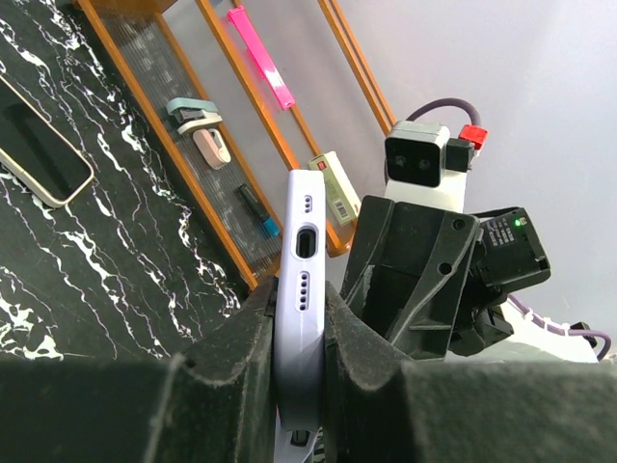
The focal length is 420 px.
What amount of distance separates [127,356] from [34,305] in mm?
105

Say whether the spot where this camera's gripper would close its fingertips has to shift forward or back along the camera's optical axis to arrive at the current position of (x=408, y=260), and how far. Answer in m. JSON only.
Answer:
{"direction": "forward", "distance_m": 0.147}

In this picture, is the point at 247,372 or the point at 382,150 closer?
the point at 247,372

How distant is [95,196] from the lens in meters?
0.47

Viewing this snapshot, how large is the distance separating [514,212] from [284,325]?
0.31 m

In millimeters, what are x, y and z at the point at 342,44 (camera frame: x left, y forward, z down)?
(-46, 559, -250)

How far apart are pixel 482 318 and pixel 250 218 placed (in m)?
0.43

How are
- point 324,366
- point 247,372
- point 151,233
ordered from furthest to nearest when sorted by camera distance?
point 151,233, point 324,366, point 247,372

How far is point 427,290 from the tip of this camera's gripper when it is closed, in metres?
0.13

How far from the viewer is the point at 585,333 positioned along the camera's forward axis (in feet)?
1.69

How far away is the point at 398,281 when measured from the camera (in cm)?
29.8

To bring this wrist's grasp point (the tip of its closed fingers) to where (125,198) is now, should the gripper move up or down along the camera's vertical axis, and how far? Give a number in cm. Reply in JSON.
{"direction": "up", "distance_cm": 6.0}

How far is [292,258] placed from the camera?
0.367 feet

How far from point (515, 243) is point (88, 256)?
0.41 meters

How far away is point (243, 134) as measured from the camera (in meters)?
0.78

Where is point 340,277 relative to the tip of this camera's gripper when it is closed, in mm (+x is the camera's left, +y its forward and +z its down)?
(-70, 718, 76)

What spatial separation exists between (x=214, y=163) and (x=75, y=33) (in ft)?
0.83

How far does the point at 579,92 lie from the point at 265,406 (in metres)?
0.74

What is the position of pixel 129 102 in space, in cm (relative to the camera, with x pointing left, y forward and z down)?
(25.4, 58.7, -18.2)

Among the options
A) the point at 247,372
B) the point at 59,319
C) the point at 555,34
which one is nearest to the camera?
the point at 247,372

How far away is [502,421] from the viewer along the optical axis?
3.1 cm

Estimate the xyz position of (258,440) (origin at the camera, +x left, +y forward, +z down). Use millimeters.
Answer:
(9, 73, 37)

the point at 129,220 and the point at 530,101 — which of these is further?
the point at 530,101

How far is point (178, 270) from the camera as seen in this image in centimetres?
54.3

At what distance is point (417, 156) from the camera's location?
29.8cm

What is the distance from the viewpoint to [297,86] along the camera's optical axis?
73.5cm

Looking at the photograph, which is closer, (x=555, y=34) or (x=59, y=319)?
(x=59, y=319)
